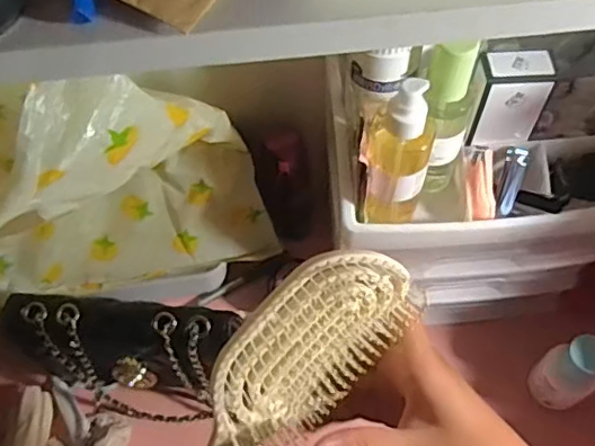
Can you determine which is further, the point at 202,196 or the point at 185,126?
the point at 202,196

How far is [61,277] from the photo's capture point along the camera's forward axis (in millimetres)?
637

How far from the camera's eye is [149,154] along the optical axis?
40.6cm

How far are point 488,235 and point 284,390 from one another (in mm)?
254

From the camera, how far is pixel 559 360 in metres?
0.58

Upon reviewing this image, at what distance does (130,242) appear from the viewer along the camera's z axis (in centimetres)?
63.5

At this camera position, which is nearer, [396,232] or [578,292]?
[396,232]

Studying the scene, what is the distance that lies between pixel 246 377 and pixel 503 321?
0.44 metres

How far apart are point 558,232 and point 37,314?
44.2 cm

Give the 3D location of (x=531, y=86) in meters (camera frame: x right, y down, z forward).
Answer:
(0.166, -0.097, 0.450)

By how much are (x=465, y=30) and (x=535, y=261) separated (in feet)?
1.23

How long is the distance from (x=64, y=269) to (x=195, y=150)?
196 mm

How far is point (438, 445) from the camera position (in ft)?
0.99

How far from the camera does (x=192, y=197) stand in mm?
598

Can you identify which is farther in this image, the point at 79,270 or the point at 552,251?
the point at 79,270

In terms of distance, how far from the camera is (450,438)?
30.3cm

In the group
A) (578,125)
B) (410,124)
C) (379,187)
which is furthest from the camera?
(578,125)

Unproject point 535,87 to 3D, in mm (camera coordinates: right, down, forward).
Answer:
(170, -97, 451)

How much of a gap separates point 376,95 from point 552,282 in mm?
289

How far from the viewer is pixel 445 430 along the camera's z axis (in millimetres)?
304

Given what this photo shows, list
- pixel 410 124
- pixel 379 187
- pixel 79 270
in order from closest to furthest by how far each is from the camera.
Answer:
pixel 410 124, pixel 379 187, pixel 79 270

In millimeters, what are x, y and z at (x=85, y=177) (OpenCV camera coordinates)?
(-124, -27, 372)

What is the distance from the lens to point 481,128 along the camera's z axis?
482 mm
